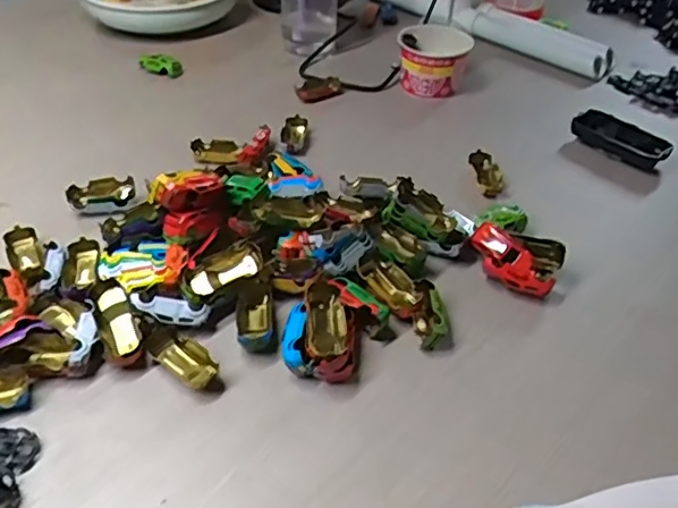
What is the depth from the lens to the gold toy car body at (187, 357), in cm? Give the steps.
Edge pixels: (148, 329), (222, 386)
True size parallel to the image plane ~ 7.3 cm
Size in the image = sqrt((222 - 148)**2 + (386 - 329)**2) = 93 px
Focal length ~ 630 px
Depth = focal length * true size / size in the image = 630 * 7.3 / 93 = 49.5 cm
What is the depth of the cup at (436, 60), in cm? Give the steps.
Edge pixels: (397, 43), (475, 43)
True size parallel to the image plane ~ 10.0 cm
Size in the image = 475 - 397 = 78 px
Depth = focal length * true size / size in the image = 630 * 10.0 / 78 = 80.8 cm
